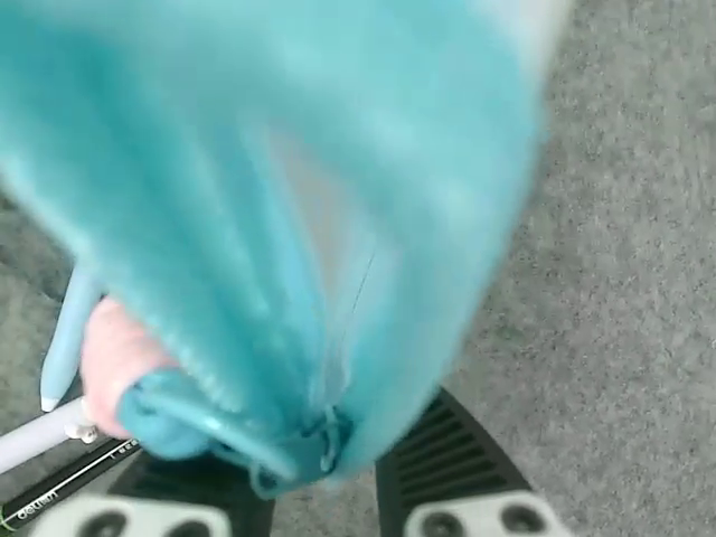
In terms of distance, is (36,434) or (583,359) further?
(583,359)

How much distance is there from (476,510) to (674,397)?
25.3cm

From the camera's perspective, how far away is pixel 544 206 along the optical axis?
0.241 meters

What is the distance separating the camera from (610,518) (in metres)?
0.274

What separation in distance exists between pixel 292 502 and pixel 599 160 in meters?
0.214

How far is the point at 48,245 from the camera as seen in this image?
18.3 cm

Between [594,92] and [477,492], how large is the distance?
0.219 m

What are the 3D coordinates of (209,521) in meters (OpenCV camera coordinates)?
(-0.023, 0.037, 0.074)

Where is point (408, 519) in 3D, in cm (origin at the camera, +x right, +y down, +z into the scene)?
(0.6, 3.9, 7.8)

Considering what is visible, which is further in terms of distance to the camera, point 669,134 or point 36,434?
point 669,134

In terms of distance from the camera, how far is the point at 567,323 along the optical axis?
25.2cm

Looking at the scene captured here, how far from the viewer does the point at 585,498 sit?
26.8cm

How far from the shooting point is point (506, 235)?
0.778ft

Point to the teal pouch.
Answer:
(281, 168)

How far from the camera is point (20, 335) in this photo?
185mm

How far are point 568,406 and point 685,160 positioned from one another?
0.140 metres

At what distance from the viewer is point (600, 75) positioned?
241mm

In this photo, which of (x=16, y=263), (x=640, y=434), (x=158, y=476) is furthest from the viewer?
(x=640, y=434)
